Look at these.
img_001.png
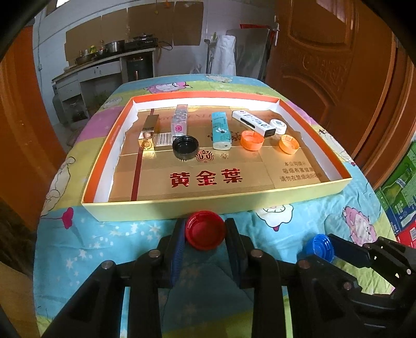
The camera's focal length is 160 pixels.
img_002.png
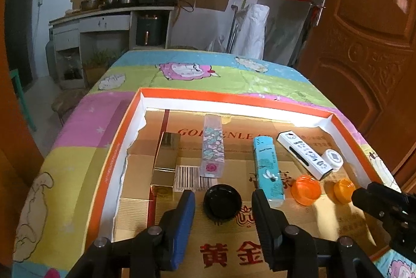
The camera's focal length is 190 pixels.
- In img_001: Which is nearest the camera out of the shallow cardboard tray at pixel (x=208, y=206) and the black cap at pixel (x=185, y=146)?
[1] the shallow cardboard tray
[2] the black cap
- [1] the shallow cardboard tray
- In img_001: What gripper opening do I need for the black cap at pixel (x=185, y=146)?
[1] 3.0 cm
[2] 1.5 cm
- [1] 3.0 cm
